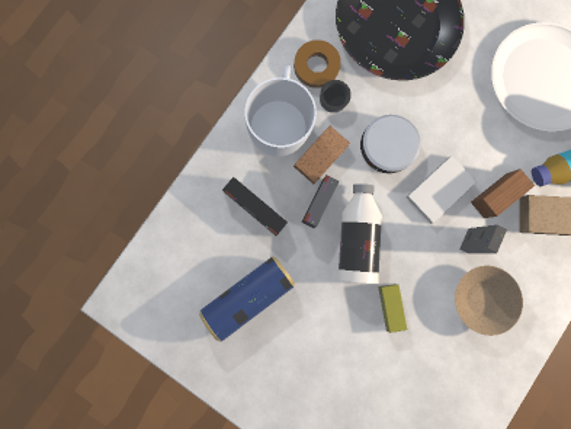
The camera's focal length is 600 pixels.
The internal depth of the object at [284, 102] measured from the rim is 102 millimetres.
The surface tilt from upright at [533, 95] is 90°.
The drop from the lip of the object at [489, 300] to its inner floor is 27 millimetres.
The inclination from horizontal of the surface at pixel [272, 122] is 0°.
